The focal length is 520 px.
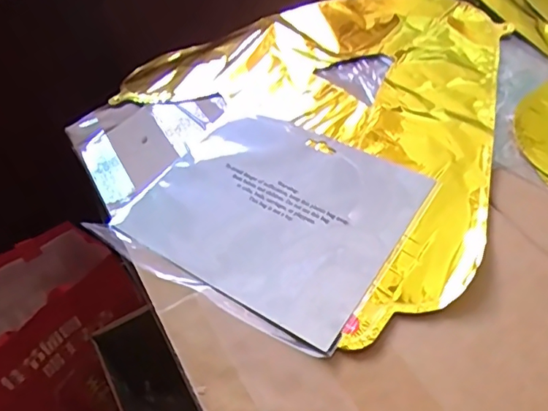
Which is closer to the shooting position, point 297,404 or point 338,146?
point 297,404

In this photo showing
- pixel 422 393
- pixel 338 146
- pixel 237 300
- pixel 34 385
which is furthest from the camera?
pixel 34 385

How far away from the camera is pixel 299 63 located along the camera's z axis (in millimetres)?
531

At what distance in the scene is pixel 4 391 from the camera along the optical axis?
2.623 feet

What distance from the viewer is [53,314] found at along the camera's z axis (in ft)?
2.644

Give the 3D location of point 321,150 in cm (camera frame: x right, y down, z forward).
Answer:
(4.1, -4.7, 44.7)

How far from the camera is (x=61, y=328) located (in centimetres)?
82.5

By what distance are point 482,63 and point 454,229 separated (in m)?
0.224

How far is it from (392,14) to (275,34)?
14.0cm

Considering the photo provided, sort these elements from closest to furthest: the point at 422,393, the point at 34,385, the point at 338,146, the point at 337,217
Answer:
the point at 422,393
the point at 337,217
the point at 338,146
the point at 34,385

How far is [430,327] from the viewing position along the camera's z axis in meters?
0.333

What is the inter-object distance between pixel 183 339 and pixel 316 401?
0.314ft

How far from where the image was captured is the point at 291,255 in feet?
1.236

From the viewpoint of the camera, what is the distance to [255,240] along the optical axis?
39.0 cm

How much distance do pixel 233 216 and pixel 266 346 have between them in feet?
0.375

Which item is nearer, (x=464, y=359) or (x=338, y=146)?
(x=464, y=359)

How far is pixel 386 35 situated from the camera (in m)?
0.564

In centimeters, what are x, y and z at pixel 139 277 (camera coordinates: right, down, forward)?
(-9.4, 5.1, 36.7)

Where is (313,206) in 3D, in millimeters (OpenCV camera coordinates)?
(31, 1, 408)

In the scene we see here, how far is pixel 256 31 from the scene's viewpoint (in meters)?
0.568

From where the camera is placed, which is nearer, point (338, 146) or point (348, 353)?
point (348, 353)

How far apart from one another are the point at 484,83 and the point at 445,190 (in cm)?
15.2

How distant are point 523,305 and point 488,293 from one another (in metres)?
0.023
